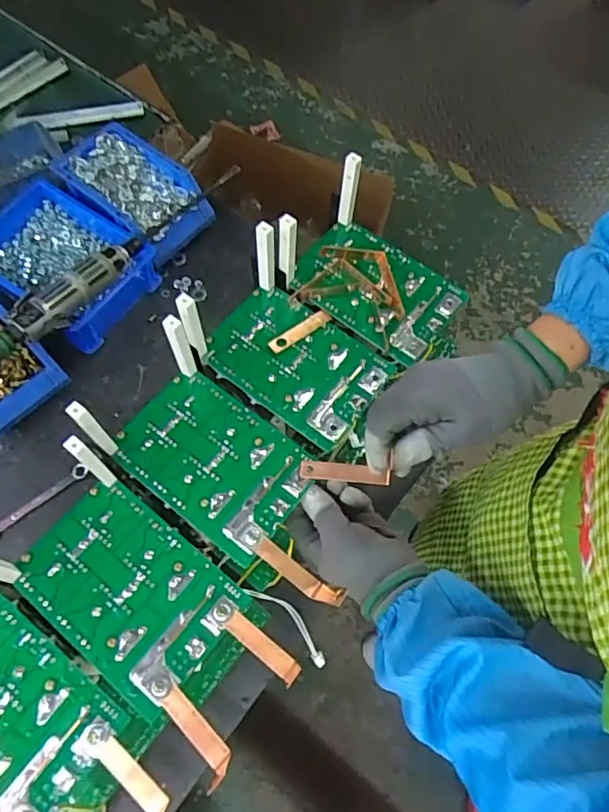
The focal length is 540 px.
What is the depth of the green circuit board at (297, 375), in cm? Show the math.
Edges: (228, 315), (365, 412)
True size ≈ 16.2 cm
Size in the image = √((365 − 228)² + (412 − 315)²) = 168 px
Depth = focal length × true size ÷ size in the image = 540 × 16.2 ÷ 168 = 52.1 cm
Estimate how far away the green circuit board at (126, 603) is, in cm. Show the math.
Edges: (59, 520), (220, 681)
True size ≈ 18.1 cm
Size in the image = √((220 − 59)² + (681 − 520)²) = 228 px
Depth = focal length × true size ÷ size in the image = 540 × 18.1 ÷ 228 = 42.9 cm
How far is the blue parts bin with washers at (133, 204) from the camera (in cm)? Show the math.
Edges: (82, 140), (195, 238)
True size ≈ 20.0 cm
Size in the image = √((195 − 82)² + (238 − 140)²) = 150 px
Depth = focal length × true size ÷ size in the image = 540 × 20.0 ÷ 150 = 72.0 cm
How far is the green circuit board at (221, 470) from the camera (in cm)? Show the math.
Edges: (146, 405), (285, 521)
True size ≈ 16.1 cm
Size in the image = √((285 − 146)² + (521 − 405)²) = 181 px
Depth = focal length × true size ÷ size in the image = 540 × 16.1 ÷ 181 = 48.0 cm
